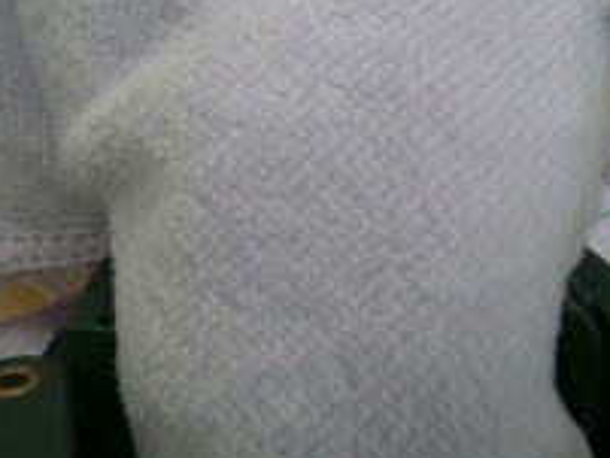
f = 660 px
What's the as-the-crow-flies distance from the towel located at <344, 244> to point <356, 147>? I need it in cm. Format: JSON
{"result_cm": 0.9}

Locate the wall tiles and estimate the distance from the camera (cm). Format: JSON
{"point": null, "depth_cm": null}

